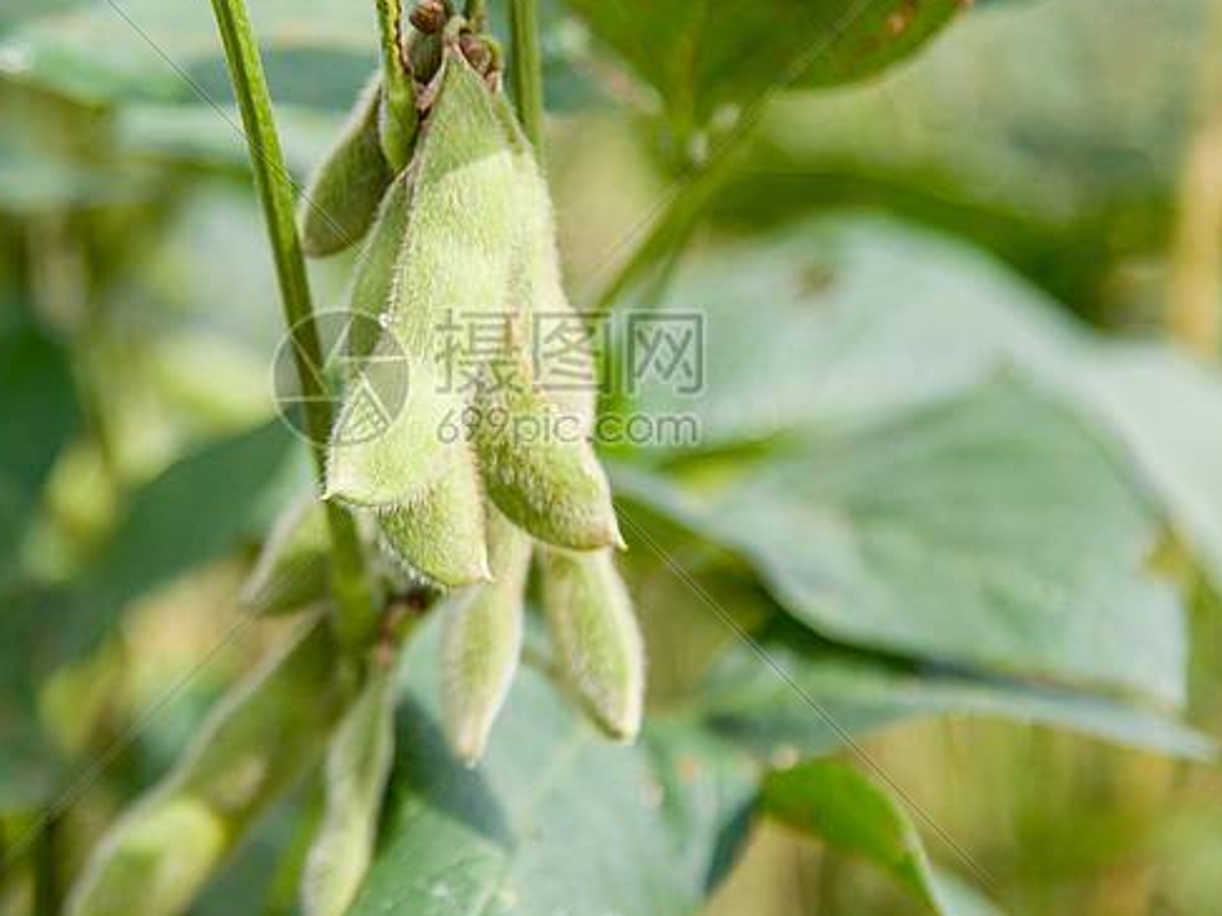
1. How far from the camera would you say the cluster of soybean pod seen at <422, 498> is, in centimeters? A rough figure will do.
21 centimeters
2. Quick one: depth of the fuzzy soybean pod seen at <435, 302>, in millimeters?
206 millimeters
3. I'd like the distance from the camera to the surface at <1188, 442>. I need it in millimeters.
371 millimeters
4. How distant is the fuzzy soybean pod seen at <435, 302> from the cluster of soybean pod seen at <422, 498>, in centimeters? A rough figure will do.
2 centimeters
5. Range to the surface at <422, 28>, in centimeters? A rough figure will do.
21 centimeters
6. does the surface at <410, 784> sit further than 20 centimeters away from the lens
Yes
